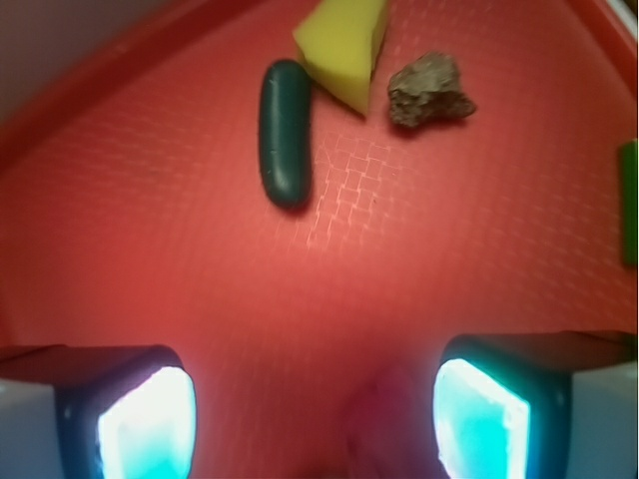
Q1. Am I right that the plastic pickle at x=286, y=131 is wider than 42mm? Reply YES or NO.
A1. NO

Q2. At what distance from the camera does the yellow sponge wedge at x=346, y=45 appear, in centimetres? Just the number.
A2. 14.4

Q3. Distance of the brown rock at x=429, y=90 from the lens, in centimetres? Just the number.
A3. 13.7

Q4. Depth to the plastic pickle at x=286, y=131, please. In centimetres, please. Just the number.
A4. 15.4

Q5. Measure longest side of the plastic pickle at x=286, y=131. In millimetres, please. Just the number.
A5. 74

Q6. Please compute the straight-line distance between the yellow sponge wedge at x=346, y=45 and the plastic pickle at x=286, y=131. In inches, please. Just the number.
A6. 1.8

